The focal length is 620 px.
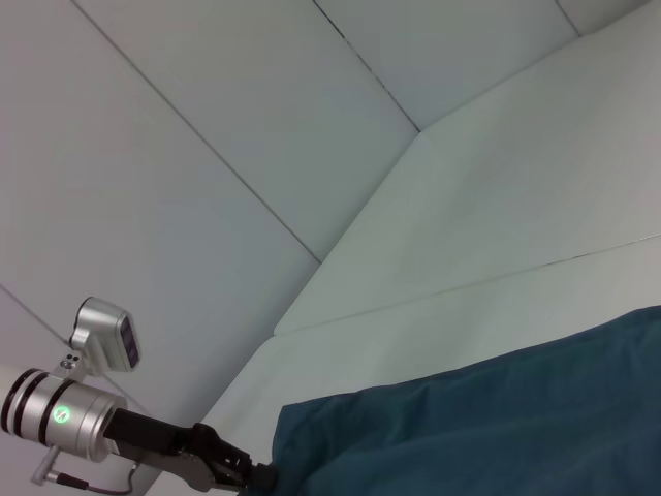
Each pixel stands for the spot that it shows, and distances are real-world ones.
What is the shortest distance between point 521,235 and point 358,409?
0.248 meters

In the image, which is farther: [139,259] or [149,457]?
[139,259]

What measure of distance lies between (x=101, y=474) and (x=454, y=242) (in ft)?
1.968

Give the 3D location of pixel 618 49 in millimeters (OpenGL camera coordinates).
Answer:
(386, 275, -866)

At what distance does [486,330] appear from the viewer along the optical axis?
0.565 meters

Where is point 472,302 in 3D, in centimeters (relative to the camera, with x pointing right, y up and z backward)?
(13.6, -5.2, -62.4)

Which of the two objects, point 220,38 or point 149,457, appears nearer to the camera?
point 149,457

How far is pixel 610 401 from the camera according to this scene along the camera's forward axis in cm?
38.7

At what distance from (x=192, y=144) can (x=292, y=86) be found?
241mm

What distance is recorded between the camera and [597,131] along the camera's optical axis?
71.5cm

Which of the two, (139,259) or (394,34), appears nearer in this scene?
(139,259)

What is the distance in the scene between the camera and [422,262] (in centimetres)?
79.3

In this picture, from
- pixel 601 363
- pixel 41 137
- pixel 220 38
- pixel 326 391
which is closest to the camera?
pixel 601 363

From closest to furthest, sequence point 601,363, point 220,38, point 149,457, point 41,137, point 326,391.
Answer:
point 601,363
point 149,457
point 326,391
point 41,137
point 220,38

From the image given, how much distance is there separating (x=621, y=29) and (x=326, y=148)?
53.3 centimetres

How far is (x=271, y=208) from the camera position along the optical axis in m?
1.122

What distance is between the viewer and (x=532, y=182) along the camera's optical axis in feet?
2.423

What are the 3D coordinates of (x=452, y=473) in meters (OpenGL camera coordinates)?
(0.082, -0.157, -0.442)

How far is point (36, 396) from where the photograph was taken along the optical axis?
537 millimetres

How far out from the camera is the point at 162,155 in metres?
1.035

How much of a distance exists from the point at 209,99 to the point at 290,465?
0.717 metres

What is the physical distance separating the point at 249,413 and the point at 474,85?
73.7cm

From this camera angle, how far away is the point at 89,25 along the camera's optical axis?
1.013 m
